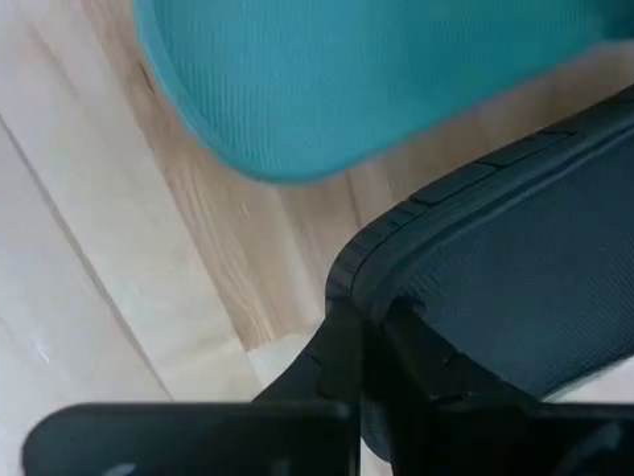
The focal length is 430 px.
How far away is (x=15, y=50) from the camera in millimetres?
155

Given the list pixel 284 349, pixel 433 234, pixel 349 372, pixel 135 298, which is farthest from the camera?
pixel 284 349

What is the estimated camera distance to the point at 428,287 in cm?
13.4

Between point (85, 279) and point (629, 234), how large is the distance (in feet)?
0.741

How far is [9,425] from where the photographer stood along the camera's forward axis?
0.203 meters

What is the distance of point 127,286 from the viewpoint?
0.641ft

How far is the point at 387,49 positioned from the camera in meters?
0.143

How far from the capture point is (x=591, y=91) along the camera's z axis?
226mm

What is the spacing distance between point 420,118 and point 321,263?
92 mm

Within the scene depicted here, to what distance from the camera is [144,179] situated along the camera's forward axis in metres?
0.182

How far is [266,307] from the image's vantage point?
8.61 inches

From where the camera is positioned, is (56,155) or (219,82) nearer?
(219,82)

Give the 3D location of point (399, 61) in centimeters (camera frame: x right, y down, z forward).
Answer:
(2.8, -6.0, 14.6)

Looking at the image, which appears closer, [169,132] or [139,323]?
[169,132]

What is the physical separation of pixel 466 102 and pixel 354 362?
0.423ft

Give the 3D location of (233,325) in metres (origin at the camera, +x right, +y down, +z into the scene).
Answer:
(-0.042, 0.044, 0.217)

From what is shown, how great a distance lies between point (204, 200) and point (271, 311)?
67mm

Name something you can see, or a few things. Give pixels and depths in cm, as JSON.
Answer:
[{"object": "black rubber", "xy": [562, 266], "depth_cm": 15.6}]
